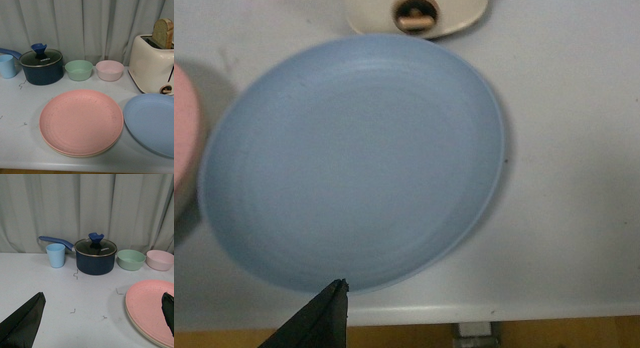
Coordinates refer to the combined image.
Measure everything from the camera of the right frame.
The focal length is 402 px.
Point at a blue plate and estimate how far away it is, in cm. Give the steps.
Pixel: (352, 158)
Opposite edges: (218, 243), (489, 87)
Size in the image = sqrt((489 - 218)**2 + (243 - 87)**2) = 313 px
Physical size ~ 22.9 cm
Distance = focal length * physical size / size in the image = 402 * 22.9 / 313 = 29.4 cm
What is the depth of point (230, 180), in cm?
30.4
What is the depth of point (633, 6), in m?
0.400
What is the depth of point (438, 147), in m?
0.323
